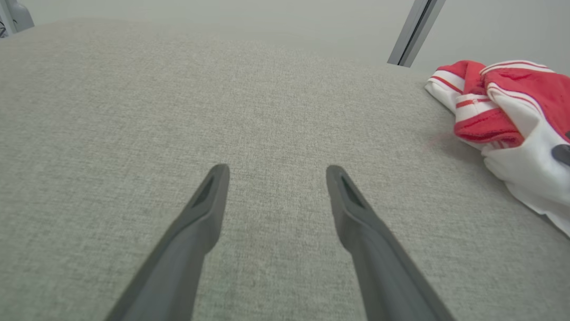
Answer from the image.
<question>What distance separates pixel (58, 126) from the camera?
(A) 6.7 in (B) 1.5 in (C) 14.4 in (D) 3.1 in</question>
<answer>(A) 6.7 in</answer>
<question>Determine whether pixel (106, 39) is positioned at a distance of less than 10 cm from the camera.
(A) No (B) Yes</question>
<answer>(A) No</answer>
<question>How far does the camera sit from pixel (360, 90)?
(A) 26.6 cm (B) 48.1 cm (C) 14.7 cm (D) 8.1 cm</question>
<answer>(A) 26.6 cm</answer>
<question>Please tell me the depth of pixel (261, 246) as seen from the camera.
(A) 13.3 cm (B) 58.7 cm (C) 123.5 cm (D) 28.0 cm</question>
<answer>(A) 13.3 cm</answer>
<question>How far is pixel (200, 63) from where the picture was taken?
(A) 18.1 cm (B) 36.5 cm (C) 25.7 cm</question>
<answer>(C) 25.7 cm</answer>
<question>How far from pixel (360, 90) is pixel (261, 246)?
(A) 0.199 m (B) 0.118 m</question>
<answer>(A) 0.199 m</answer>
